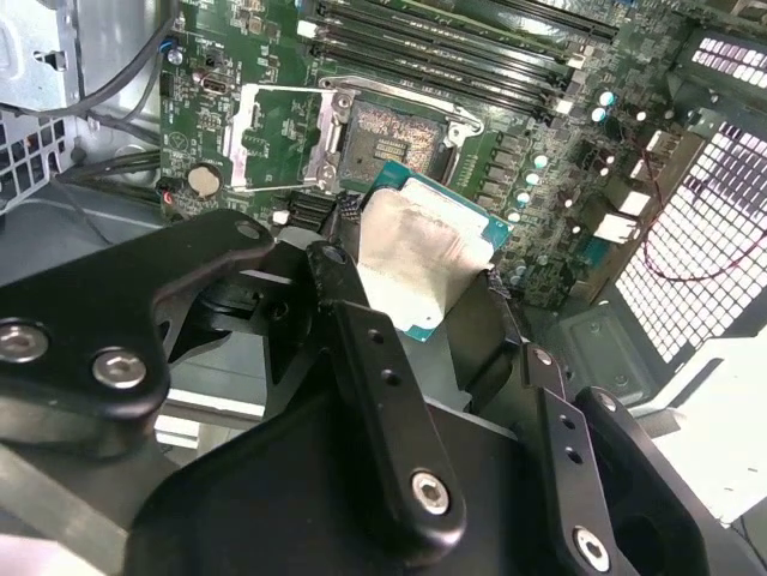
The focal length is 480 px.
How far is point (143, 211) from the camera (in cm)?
33.6
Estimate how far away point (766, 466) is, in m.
0.472
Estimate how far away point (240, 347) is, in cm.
25.7
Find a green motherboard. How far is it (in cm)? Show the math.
Position in the image: (512, 101)
Opposite edges: (162, 154), (635, 154)
Apparent size = 635 − 162 = 473 px
Real size ≈ 30.0 cm
Distance from the camera = focal length × real size / apparent size = 480 × 30.0 / 473 = 30.4 cm
